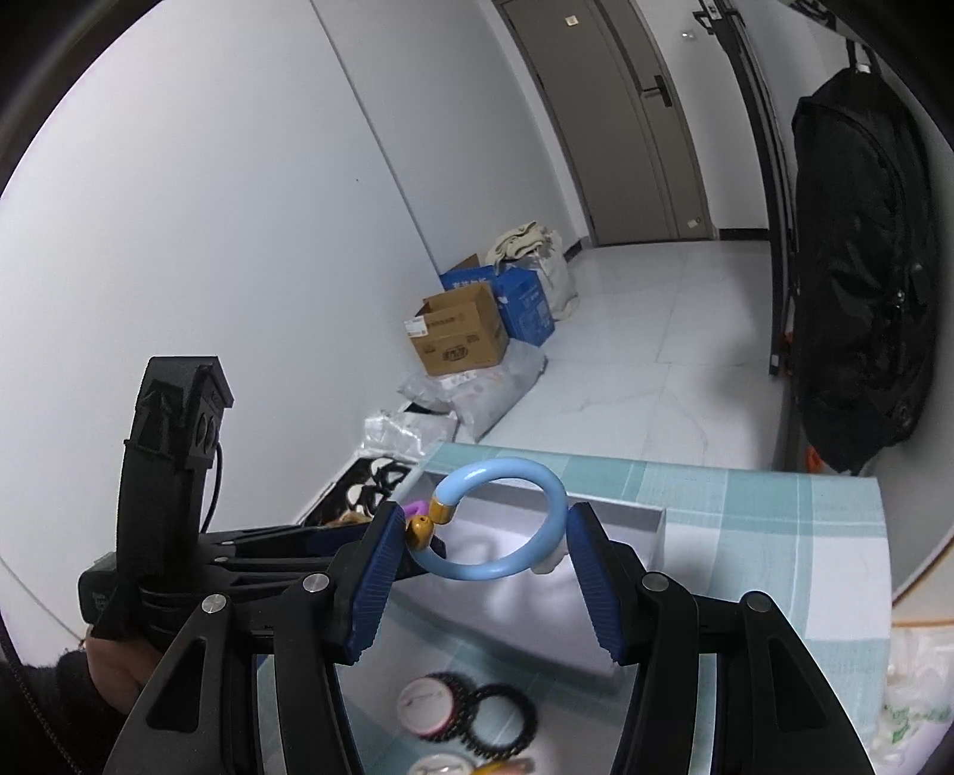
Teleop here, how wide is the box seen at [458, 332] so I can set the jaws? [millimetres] 288mm
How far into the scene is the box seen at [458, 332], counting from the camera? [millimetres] 1091mm
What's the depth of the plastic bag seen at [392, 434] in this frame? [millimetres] 1063mm
